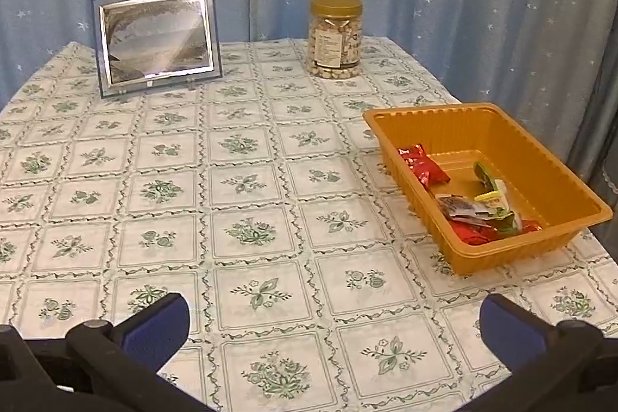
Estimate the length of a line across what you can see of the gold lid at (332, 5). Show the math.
Physical span ≈ 9.3 cm
Edges: (310, 3), (362, 8)
Apparent span = √((362 − 310)² + (8 − 3)²) = 52 px
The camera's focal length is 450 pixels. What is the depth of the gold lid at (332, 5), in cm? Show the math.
Depth = focal length × physical span / apparent span = 450 × 9.3 / 52 = 80.5 cm
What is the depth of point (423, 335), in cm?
38.0
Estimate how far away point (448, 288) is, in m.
0.425
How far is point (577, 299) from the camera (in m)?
0.414
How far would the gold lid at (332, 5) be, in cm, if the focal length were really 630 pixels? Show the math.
Depth = focal length × physical span / apparent span = 630 × 9.3 / 52 = 112.7 cm
